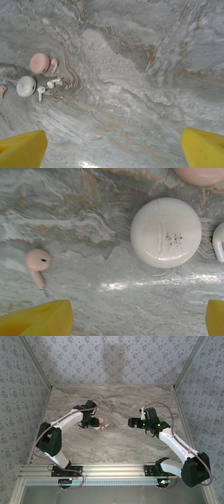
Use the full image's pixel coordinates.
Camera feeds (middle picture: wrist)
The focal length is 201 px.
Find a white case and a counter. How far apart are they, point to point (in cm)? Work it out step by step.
White case: at (166, 232), depth ≈ 13.0 cm
Counter: at (46, 190), depth ≈ 13.6 cm
Gap across the image ≈ 8.6 cm
Depth gap = 13.6 - 13.0 = 0.6 cm
Straight-line distance = √(gap across the image² + depth gap²) = √(8.6² + 0.6²) = 8.6 cm
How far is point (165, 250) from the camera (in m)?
0.133
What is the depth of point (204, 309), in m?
0.175
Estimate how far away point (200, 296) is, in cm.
17.1
